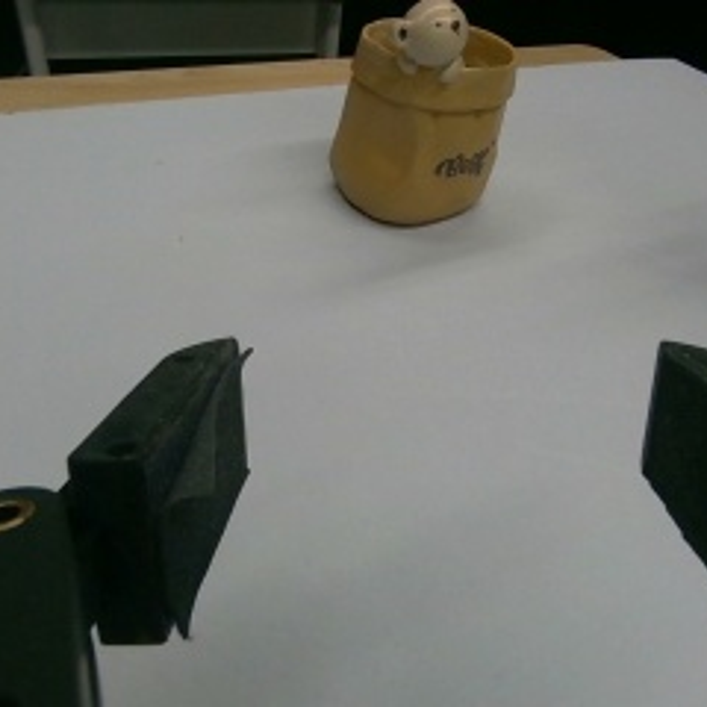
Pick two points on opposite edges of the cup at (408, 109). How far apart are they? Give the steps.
Physical size ~ 7.3 cm
Opposite edges: (349, 94), (498, 133)
Apparent size = sqrt((498 - 349)**2 + (133 - 94)**2) = 154 px
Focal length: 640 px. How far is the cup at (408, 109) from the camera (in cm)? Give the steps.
Depth = focal length * physical size / apparent size = 640 * 7.3 / 154 = 30.3 cm
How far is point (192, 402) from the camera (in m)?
0.078
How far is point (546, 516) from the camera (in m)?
0.207
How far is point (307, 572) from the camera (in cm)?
18.0
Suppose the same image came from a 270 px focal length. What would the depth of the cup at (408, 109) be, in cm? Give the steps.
Depth = focal length * physical size / apparent size = 270 * 7.3 / 154 = 12.8 cm
